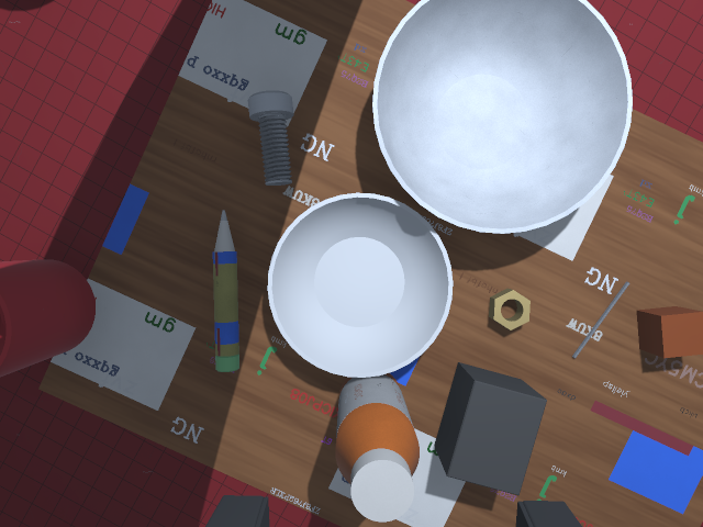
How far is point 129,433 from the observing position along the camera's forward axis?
37.9cm

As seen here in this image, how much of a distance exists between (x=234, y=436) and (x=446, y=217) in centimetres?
22.7

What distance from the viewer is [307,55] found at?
367 mm

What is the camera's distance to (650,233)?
0.373m

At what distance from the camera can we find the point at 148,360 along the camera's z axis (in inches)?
14.80

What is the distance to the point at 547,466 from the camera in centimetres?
38.0

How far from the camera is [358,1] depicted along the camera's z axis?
1.198ft

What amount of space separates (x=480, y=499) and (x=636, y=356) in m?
0.160

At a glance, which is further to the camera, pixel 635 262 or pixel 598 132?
pixel 635 262

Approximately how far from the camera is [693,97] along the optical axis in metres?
0.370

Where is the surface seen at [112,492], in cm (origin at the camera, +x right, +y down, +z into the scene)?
(-18.2, 17.5, 38.1)

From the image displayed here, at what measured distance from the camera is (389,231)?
36.1 centimetres

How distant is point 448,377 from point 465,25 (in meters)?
0.251

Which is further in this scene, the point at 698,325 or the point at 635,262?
the point at 635,262

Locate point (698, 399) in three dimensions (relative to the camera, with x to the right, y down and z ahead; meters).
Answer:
(0.262, 0.103, 0.378)

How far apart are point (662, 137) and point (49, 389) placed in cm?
49.5

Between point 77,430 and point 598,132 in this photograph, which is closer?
point 598,132
